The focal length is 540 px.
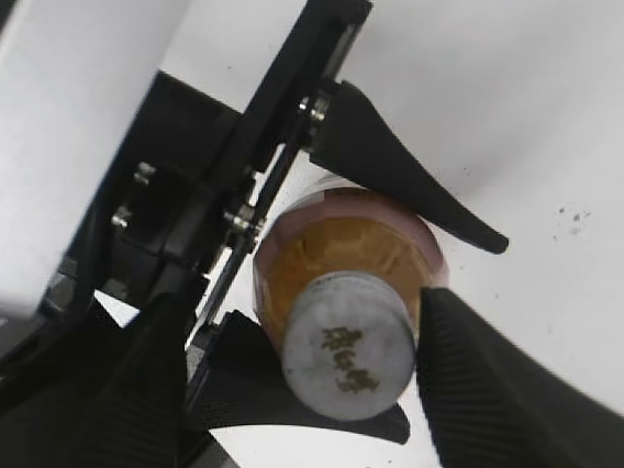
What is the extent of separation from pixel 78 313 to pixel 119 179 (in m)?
0.044

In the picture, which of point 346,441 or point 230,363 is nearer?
point 230,363

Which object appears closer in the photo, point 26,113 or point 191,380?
point 26,113

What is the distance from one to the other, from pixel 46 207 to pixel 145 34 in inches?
1.17

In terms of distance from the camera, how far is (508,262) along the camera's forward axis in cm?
32.3

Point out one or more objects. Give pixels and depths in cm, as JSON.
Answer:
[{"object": "cap", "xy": [347, 346], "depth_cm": 11.2}]

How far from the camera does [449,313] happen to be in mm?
103

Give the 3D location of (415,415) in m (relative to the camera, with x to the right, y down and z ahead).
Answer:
(0.064, 0.113, 0.340)

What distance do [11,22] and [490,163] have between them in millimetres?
283

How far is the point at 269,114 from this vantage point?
0.480 feet

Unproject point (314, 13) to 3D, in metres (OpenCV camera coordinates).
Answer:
(0.001, -0.063, 0.154)

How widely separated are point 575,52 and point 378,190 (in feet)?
0.687

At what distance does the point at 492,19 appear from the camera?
11.91 inches

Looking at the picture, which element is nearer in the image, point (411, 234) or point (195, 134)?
point (195, 134)

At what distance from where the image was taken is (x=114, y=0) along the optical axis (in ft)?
0.252

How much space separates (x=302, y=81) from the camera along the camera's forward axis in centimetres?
15.4

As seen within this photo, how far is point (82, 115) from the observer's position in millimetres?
79

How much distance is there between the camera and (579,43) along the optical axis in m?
0.300
